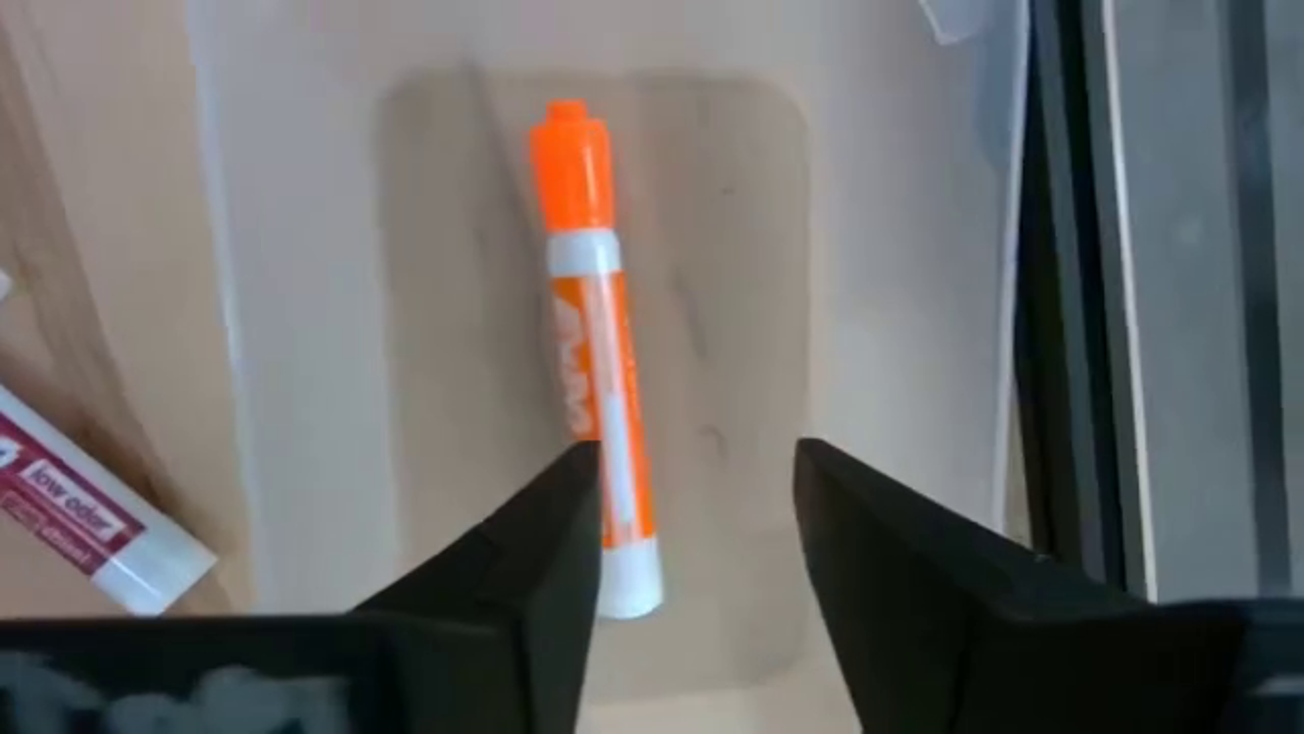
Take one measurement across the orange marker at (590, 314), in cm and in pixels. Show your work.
Physical size ≈ 12.4 cm
Edge pixels: (564, 100), (628, 615)
Size in the image = √((628 - 564)² + (615 - 100)²) = 519 px
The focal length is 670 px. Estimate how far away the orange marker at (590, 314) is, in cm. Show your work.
Distance from the camera = focal length × physical size / size in the image = 670 × 12.4 / 519 = 16.0 cm
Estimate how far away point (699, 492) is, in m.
0.178
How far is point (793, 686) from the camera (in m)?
0.189
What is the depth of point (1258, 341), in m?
0.197
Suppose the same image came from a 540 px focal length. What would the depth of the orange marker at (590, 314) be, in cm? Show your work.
Distance from the camera = focal length × physical size / size in the image = 540 × 12.4 / 519 = 12.9 cm
